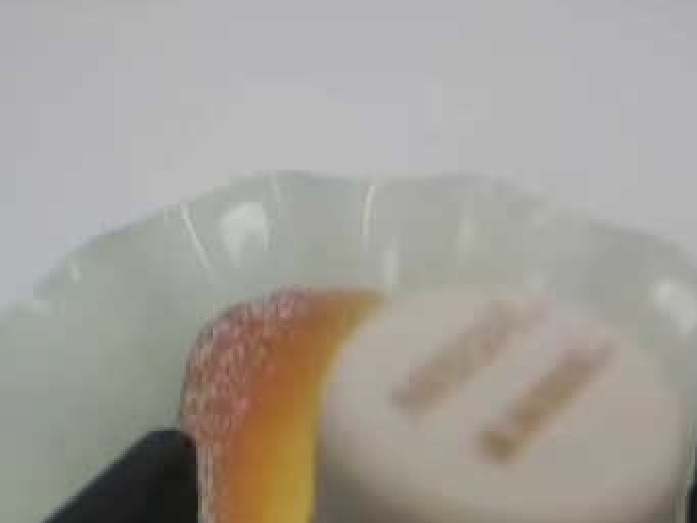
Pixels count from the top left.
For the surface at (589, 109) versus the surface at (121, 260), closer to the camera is the surface at (121, 260).
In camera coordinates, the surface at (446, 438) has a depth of 9.0cm.
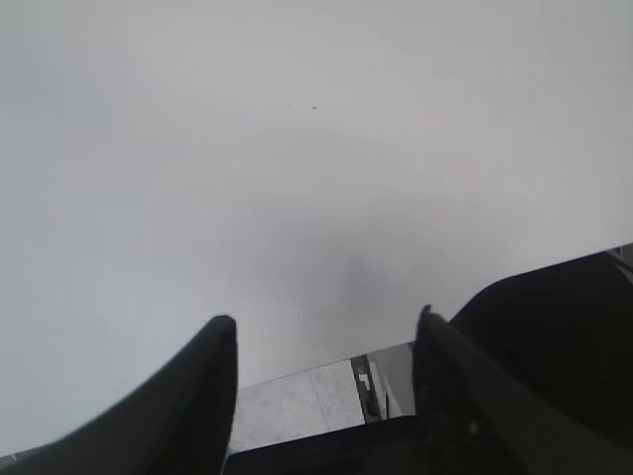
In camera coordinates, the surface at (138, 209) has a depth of 28.8cm.
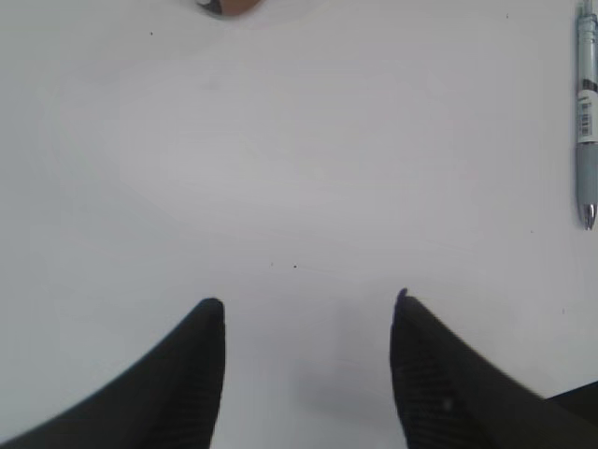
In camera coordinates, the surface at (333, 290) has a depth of 30.0cm.
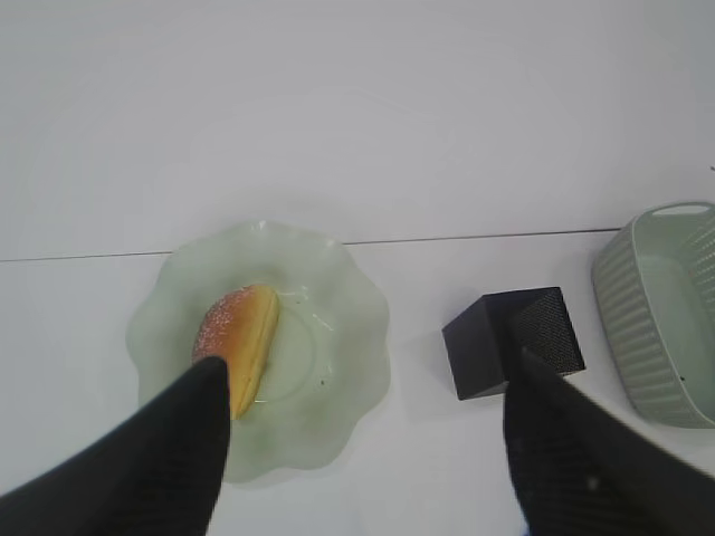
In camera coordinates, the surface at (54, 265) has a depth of 51.1cm.
